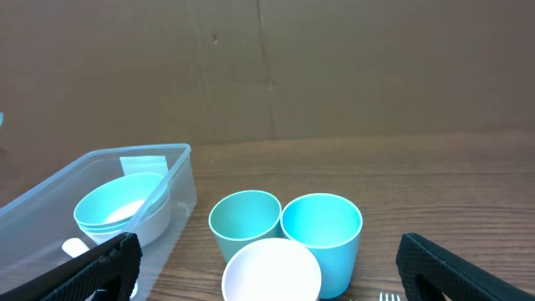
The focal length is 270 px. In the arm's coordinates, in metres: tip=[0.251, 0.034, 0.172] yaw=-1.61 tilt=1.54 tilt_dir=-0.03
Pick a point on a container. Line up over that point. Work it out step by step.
Container: pixel (38, 222)
Going straight down, the gripper lands: below the image
Error right in the image ≈ -0.316 m
Error up in the image ≈ 0.198 m
Image right, in the arm's axes = (cos(yaw), sin(yaw)) = (cos(-1.61), sin(-1.61)) = (-0.039, -0.999)
Image up, in the arm's axes = (-sin(yaw), cos(yaw)) = (0.999, -0.039)
Move = error right × image right + error up × image up = -0.316 × (-0.039, -0.999) + 0.198 × (0.999, -0.039) = (0.210, 0.308) m
New position = tip + move = (0.251, 0.034) + (0.210, 0.308) = (0.461, 0.342) m
Distance to move = √(0.210² + 0.308²) = 0.373 m
Lined up already (within 0.02 m)? 0.373 ≥ 0.02, so no
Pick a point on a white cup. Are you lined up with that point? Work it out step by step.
White cup: pixel (272, 272)
Going straight down, the gripper lands: below the image
Error right in the image ≈ -0.008 m
Error up in the image ≈ 0.080 m
Image right, in the arm's axes = (cos(yaw), sin(yaw)) = (cos(-1.61), sin(-1.61)) = (-0.039, -0.999)
Image up, in the arm's axes = (-sin(yaw), cos(yaw)) = (0.999, -0.039)
Move = error right × image right + error up × image up = -0.008 × (-0.039, -0.999) + 0.080 × (0.999, -0.039) = (0.080, 0.005) m
New position = tip + move = (0.251, 0.034) + (0.080, 0.005) = (0.331, 0.039) m
Distance to move = √(0.080² + 0.005²) = 0.080 m
Lined up (within 0.02 m)? 0.080 ≥ 0.02, so no
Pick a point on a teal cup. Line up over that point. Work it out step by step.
Teal cup: pixel (322, 221)
Going straight down, the gripper lands: below the image
Error right in the image ≈ 0.045 m
Error up in the image ≈ 0.160 m
Image right, in the arm's axes = (cos(yaw), sin(yaw)) = (cos(-1.61), sin(-1.61)) = (-0.039, -0.999)
Image up, in the arm's axes = (-sin(yaw), cos(yaw)) = (0.999, -0.039)
Move = error right × image right + error up × image up = 0.045 × (-0.039, -0.999) + 0.160 × (0.999, -0.039) = (0.158, -0.051) m
New position = tip + move = (0.251, 0.034) + (0.158, -0.051) = (0.409, -0.017) m
Distance to move = √(0.158² + (-0.051)²) = 0.166 m
Lined up already (within 0.02 m)? 0.166 ≥ 0.02, so no
